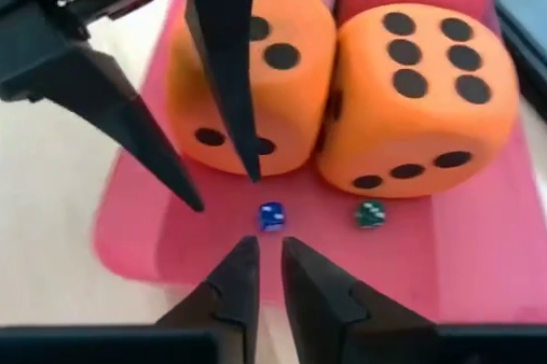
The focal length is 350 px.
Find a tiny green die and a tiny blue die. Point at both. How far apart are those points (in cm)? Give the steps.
Tiny green die: pixel (368, 215), depth ~ 20.4 cm
Tiny blue die: pixel (271, 215), depth ~ 20.3 cm
Offset in the image plane ~ 5.7 cm
Depth offset = 20.4 - 20.3 = 0.1 cm
Total distance = sqrt(offset in the image plane**2 + depth offset**2) = sqrt(5.7**2 + 0.1**2) = 5.7 cm
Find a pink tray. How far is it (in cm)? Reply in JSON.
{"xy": [459, 268], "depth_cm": 20.3}
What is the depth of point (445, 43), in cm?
16.7
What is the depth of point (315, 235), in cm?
20.8
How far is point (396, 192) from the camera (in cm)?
20.5
